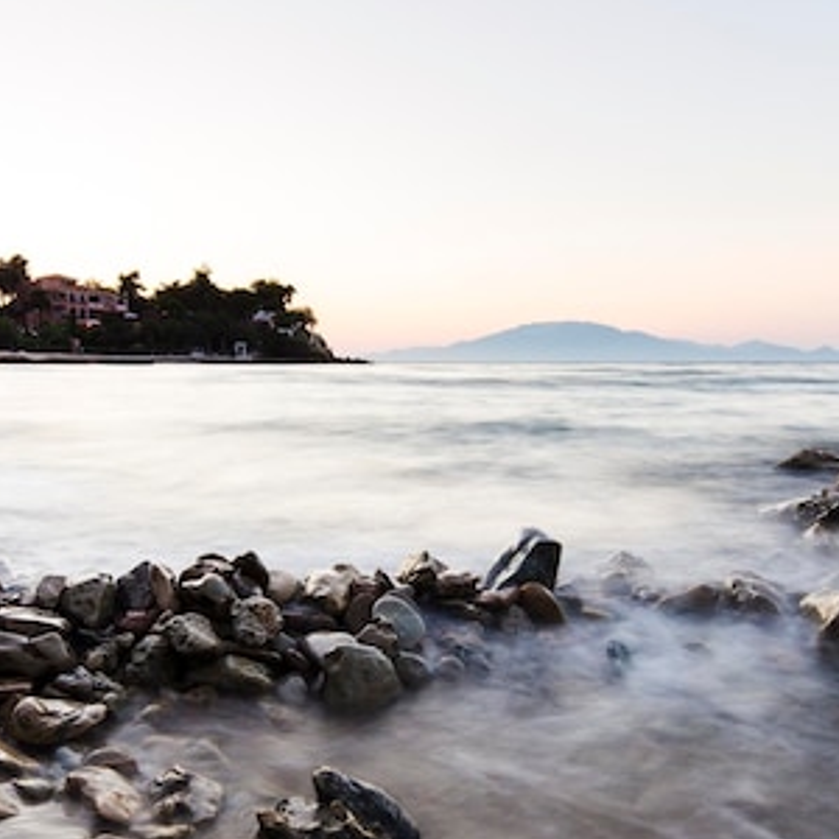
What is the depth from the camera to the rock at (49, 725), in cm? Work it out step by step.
Edge pixels: (1, 713), (105, 723)
Actual span across the view ≈ 35.9 cm
Apparent span = √((105 - 1)² + (723 - 713)²) = 104 px
Focal length ≈ 870 px
Depth = focal length · actual span / apparent span = 870 · 35.9 / 104 = 300.3 cm
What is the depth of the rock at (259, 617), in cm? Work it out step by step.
Edge pixels: (229, 620), (283, 620)
Actual span across the view ≈ 23.3 cm
Apparent span = 283 - 229 = 54 px
Depth = focal length · actual span / apparent span = 870 · 23.3 / 54 = 375.4 cm
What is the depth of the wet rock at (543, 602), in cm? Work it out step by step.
Edge pixels: (524, 584), (556, 626)
Actual span across the view ≈ 27.6 cm
Apparent span = √((556 - 524)² + (626 - 584)²) = 53 px
Depth = focal length · actual span / apparent span = 870 · 27.6 / 53 = 453.1 cm
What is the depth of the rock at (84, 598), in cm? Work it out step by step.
Edge pixels: (57, 602), (116, 602)
Actual span across the view ≈ 26.2 cm
Apparent span = 116 - 57 = 59 px
Depth = focal length · actual span / apparent span = 870 · 26.2 / 59 = 386.3 cm
